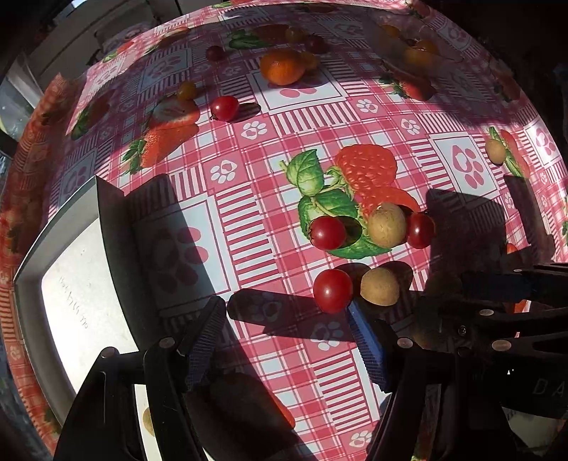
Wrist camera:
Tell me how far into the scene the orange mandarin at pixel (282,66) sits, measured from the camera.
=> 5.1 inches.
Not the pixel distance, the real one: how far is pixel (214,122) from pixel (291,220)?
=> 4.1 inches.
